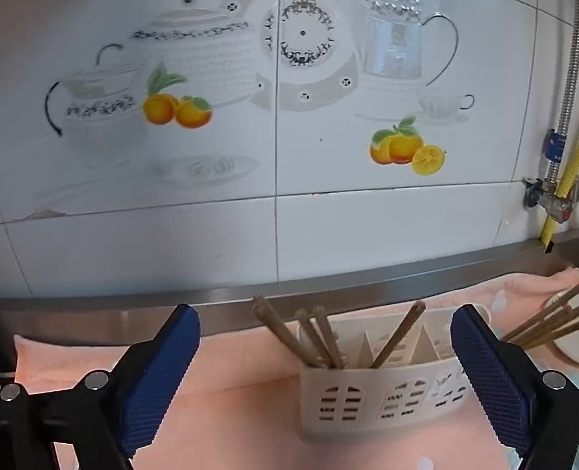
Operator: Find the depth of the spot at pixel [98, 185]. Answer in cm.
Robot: 31 cm
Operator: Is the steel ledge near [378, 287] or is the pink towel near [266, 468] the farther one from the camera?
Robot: the steel ledge
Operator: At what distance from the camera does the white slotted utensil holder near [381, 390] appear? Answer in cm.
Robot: 28 cm
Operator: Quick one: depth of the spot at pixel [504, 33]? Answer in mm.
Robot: 296 mm
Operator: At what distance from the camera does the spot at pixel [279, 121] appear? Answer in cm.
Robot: 31 cm
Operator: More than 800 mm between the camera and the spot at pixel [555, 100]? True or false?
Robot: false
